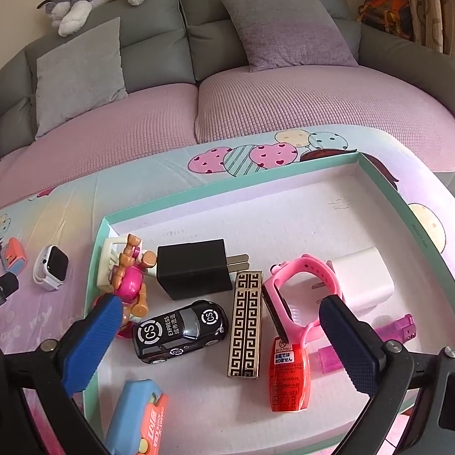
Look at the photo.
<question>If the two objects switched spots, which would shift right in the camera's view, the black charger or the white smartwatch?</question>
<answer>the white smartwatch</answer>
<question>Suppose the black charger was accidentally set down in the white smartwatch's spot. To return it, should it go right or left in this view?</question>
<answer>right</answer>
